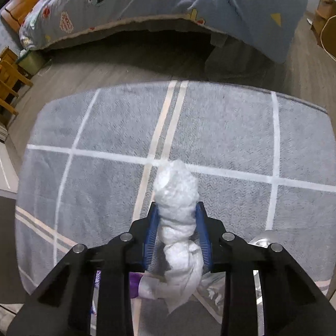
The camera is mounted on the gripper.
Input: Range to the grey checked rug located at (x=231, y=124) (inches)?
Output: 6.1 inches from the camera.
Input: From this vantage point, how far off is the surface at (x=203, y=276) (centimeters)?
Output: It's 12.3 centimeters away.
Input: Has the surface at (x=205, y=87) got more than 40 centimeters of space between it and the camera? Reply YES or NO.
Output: NO.
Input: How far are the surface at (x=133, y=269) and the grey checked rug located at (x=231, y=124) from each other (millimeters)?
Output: About 157 millimeters apart.
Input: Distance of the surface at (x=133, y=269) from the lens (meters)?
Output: About 0.064 meters.
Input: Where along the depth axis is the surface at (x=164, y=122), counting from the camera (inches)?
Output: The depth is 6.8 inches.
